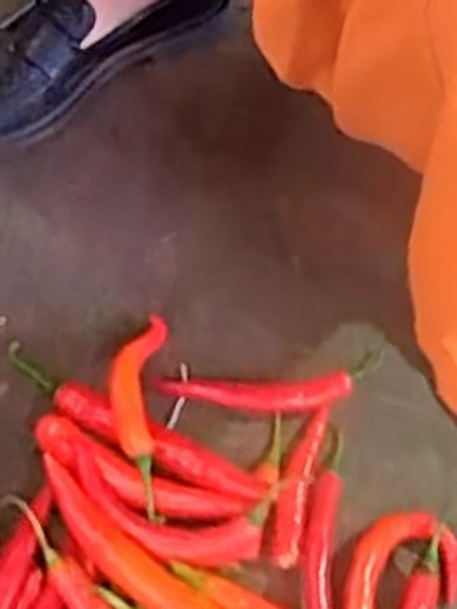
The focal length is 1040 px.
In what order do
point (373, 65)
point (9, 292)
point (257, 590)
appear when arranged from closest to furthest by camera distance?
point (373, 65) → point (257, 590) → point (9, 292)

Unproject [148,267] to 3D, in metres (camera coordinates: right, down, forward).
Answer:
(-0.050, -0.024, 0.654)

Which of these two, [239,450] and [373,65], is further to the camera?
[239,450]

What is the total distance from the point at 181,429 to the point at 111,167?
194mm

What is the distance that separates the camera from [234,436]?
609 millimetres

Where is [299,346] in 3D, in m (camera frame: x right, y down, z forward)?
(0.042, 0.024, 0.634)

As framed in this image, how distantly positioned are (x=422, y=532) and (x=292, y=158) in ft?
0.857

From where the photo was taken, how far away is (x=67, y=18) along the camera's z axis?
2.169ft

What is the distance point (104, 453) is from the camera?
58.2 centimetres

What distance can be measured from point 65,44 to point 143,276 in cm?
16.3

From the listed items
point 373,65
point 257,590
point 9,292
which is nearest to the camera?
point 373,65

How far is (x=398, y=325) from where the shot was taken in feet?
2.091

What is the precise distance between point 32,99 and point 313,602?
0.354m

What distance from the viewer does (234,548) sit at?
1.837 ft

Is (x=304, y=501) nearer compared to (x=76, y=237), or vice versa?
(x=304, y=501)

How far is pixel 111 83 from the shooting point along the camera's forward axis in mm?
723

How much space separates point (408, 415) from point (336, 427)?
42mm

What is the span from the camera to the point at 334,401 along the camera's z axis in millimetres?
605

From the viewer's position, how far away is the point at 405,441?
608mm

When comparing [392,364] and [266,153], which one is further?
[266,153]

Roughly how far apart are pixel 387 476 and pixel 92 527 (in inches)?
6.56

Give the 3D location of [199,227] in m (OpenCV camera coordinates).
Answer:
(-0.019, -0.050, 0.671)

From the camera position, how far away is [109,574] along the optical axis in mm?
552
